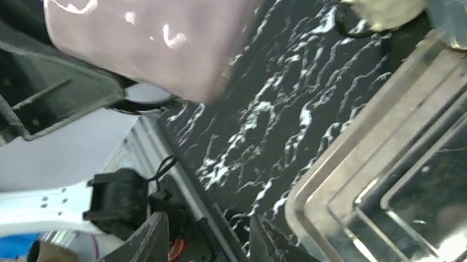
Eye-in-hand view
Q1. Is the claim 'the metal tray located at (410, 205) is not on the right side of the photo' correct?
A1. no

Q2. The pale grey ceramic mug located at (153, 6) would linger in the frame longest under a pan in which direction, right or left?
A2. left

